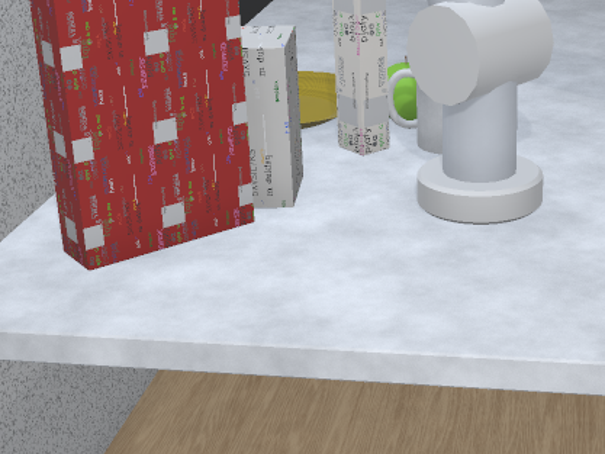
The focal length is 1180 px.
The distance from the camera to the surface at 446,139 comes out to 115.6cm.
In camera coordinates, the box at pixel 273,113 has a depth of 116.8cm.
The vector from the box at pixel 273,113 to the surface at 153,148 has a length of 14.2cm.
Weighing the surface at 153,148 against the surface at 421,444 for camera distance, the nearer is the surface at 153,148.
